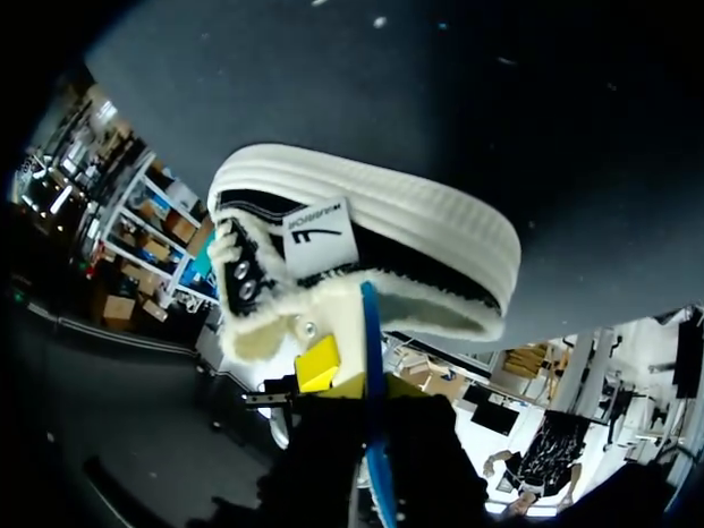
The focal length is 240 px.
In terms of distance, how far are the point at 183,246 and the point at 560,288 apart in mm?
3119

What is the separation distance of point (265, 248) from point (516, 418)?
3.219 metres

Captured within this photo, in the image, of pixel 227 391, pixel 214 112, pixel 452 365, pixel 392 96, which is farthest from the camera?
pixel 227 391

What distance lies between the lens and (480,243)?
0.092 m

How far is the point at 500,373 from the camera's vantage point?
2.360m

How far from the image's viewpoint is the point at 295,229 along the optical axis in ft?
0.382

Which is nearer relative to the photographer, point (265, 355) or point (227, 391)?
point (265, 355)

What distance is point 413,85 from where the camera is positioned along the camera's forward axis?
0.065 meters

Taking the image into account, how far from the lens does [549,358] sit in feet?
5.977

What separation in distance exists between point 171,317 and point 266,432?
2359 mm

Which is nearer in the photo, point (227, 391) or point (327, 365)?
point (327, 365)

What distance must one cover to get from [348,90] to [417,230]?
0.069 metres

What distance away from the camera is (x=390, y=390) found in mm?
83

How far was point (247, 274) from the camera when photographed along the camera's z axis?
12.5cm

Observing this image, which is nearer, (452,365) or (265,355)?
(265,355)

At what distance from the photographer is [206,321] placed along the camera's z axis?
355.0cm

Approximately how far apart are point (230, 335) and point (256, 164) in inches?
4.24

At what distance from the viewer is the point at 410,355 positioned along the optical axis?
1454 millimetres

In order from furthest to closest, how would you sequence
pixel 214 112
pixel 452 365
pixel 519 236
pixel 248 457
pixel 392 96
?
pixel 248 457
pixel 452 365
pixel 214 112
pixel 519 236
pixel 392 96

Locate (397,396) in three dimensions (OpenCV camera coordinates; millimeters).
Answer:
(17, 50, 79)

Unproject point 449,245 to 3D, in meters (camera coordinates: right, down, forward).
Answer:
(0.041, -0.008, 0.094)

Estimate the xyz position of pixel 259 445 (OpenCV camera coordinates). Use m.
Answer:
(-1.582, 2.858, 2.777)

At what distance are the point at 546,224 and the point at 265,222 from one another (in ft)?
0.491
